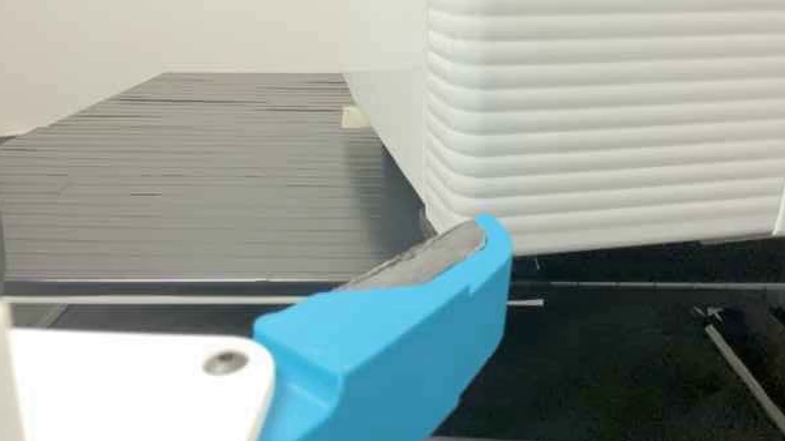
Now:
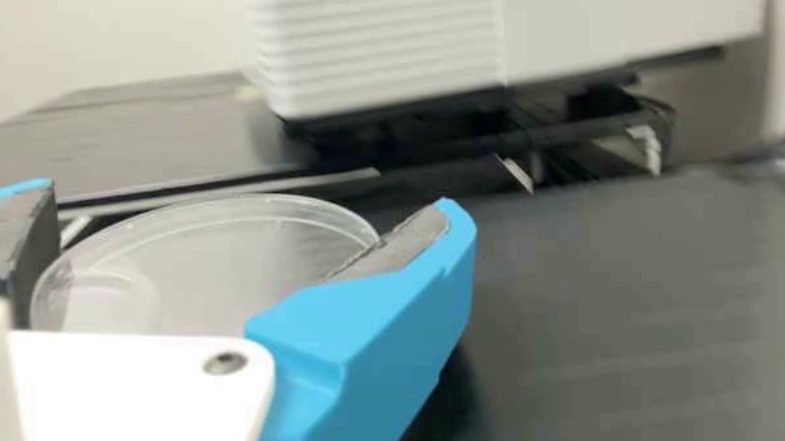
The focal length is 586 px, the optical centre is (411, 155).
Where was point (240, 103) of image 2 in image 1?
[343, 131]
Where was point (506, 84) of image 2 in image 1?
[773, 235]
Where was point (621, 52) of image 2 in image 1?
out of view
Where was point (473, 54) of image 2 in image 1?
[744, 192]
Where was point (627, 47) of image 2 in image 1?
out of view
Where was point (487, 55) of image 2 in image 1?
[762, 195]
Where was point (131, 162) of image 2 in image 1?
[222, 218]
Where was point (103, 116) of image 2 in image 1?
[190, 123]
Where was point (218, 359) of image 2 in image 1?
on the gripper
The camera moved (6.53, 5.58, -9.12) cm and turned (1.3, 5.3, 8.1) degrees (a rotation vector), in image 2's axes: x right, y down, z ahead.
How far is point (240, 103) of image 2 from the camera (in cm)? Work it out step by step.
Same point in image 1: (343, 131)
Lens distortion: small
Corrected for the turn = (343, 131) rotated by (-1.3, -5.3, -8.1) degrees = (286, 158)
Disparity in y = 158 − 103 = 55 px
Pixels from centre = 158 − 155 = 3 px
Depth = (focal length × move down − pixels from centre × move ahead) ÷ disparity = (586 × 5.58 − 3 × (-9.12)) ÷ 55 = (3269.88 − (-27.36)) ÷ 55 = 3297.24 ÷ 55 = 59.9 cm
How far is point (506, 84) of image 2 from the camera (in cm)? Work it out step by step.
Same point in image 1: (773, 235)
Lens distortion: small
Corrected for the turn = (773, 235) rotated by (-1.3, -5.3, -8.1) degrees = (711, 198)
Disparity in x = 711 − 506 = 205 px
Pixels from centre = 711 − 411 = 300 px
Depth = (focal length × move right − pixels from centre × move ahead) ÷ disparity = (586 × 6.53 − 300 × (-9.12)) ÷ 205 = (3826.58 − (-2736)) ÷ 205 = 6562.58 ÷ 205 = 32.0 cm
